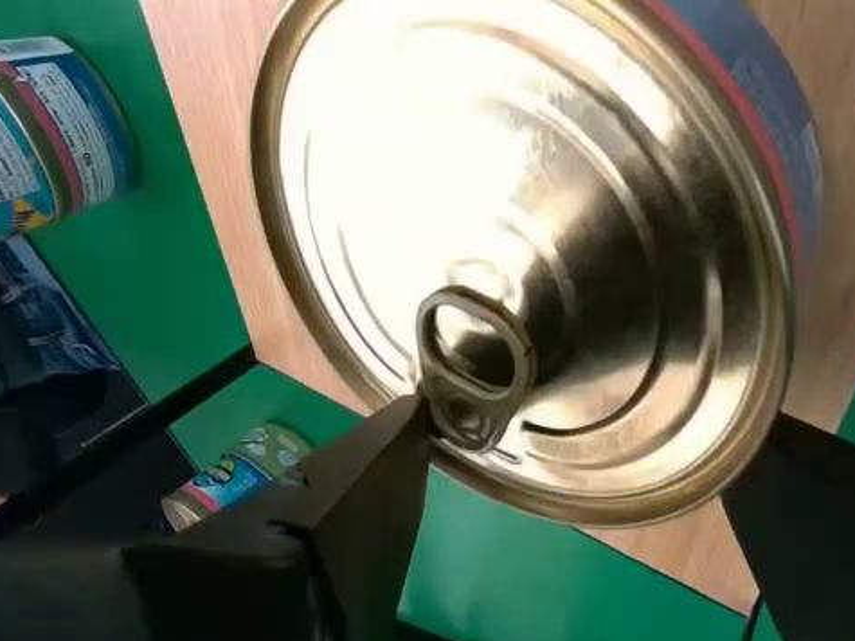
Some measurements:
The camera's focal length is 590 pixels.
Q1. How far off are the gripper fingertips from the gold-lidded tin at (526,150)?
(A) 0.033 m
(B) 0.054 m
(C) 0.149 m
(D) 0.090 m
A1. B

